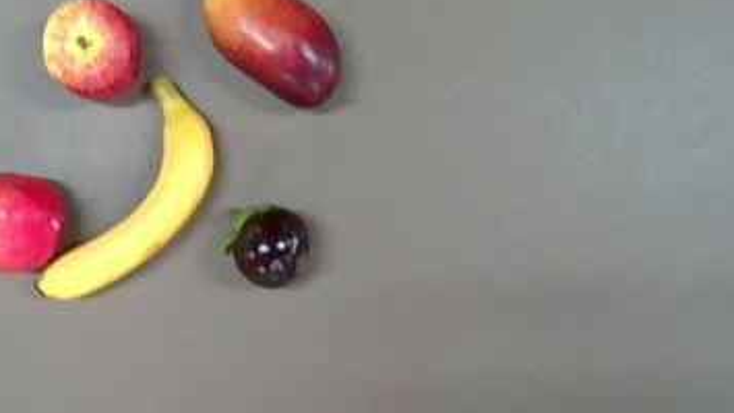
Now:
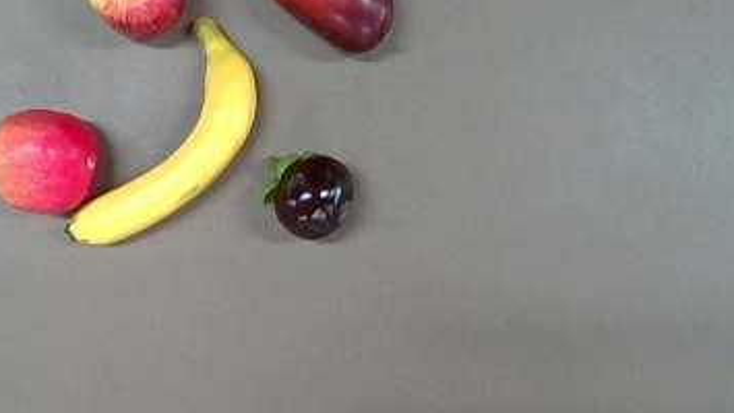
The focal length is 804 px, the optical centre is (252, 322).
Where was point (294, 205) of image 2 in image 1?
[253, 257]
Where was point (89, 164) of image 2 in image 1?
[54, 224]
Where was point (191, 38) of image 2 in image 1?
[148, 97]
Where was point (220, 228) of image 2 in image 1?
[184, 278]
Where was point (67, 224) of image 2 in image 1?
[35, 280]
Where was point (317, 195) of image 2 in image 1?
[274, 246]
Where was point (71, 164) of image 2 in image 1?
[36, 226]
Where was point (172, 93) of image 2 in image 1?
[133, 151]
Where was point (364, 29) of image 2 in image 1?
[313, 86]
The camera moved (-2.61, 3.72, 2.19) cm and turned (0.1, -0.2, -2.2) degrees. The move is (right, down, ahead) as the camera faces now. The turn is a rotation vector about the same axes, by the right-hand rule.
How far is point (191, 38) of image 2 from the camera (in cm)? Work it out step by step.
Same point in image 1: (148, 97)
Lens distortion: small
With the camera's turn undone = (148, 97) rotated by (-0.1, 0.2, 2.2) degrees = (160, 95)
Disparity in y = 95 - 38 = 57 px
Pixels from centre = 95 - 322 = -227 px
Depth = (focal length * move down - pixels from centre * move ahead) / disparity = (804 * 3.72 - (-227) * 2.19) / 57 = (2990.88 - (-497.13)) / 57 = 3488.01 / 57 = 61.2 cm
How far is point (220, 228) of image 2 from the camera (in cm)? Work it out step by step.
Same point in image 1: (184, 278)
Lens distortion: small
With the camera's turn undone = (184, 278) rotated by (-0.1, 0.2, 2.2) degrees = (189, 277)
Disparity in y = 277 - 228 = 49 px
Pixels from centre = 277 - 322 = -45 px
Depth = (focal length * move down - pixels from centre * move ahead) / disparity = (804 * 3.72 - (-45) * 2.19) / 49 = (2990.88 - (-98.55)) / 49 = 3089.43 / 49 = 63.0 cm
